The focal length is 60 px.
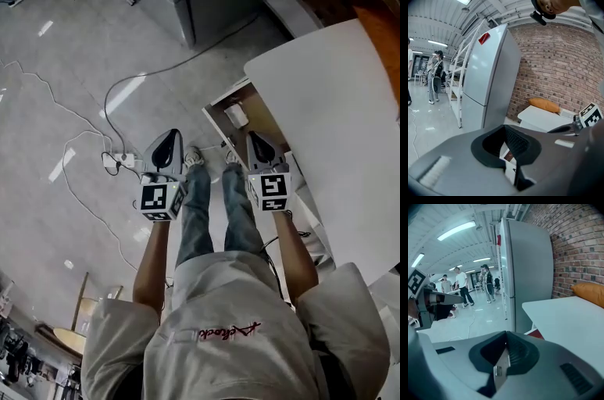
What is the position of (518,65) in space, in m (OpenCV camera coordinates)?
(0.200, -0.508, 0.816)

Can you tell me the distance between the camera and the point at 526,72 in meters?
0.86

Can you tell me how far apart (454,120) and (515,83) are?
1.46 meters

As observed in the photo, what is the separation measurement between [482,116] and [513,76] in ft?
2.11

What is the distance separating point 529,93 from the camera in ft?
2.77

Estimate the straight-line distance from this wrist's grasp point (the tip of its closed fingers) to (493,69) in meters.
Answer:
0.44

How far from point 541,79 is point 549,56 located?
0.39 m

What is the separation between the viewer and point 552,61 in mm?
638

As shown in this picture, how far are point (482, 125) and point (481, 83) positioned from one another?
0.42 m

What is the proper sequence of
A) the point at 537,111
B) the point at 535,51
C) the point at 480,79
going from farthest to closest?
1. the point at 535,51
2. the point at 537,111
3. the point at 480,79

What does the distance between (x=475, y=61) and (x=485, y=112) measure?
548 mm

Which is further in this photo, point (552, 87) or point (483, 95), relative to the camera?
point (552, 87)

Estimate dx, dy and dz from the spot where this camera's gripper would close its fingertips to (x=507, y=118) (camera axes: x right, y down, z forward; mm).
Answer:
(26, 336, 929)

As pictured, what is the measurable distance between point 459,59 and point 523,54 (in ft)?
5.84

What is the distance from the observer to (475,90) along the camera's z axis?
0.51 meters

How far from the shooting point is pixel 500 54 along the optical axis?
436 mm

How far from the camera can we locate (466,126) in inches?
27.61

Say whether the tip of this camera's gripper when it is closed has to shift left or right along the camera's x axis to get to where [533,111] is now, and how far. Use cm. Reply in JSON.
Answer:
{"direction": "right", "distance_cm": 24.6}

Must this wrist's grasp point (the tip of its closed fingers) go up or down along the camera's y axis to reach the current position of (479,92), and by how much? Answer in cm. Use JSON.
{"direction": "up", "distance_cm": 10.5}

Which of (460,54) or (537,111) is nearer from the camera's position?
(537,111)

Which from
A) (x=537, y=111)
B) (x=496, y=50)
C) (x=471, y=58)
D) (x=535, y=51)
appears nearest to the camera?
(x=496, y=50)

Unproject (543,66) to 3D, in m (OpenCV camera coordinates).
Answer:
(0.559, -0.471, 0.715)

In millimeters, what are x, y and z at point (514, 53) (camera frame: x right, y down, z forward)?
(103, -556, 604)

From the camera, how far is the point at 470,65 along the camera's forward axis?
585 mm

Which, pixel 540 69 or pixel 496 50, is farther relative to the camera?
pixel 540 69

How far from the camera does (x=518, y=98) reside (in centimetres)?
94.5

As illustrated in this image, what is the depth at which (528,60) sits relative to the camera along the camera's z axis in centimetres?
82.5
